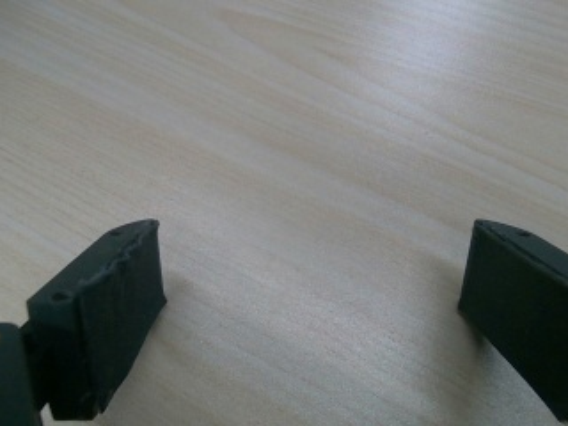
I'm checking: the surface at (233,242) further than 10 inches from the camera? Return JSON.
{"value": false}

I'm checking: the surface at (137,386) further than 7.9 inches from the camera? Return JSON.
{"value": false}

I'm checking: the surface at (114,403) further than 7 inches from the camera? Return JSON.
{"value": false}

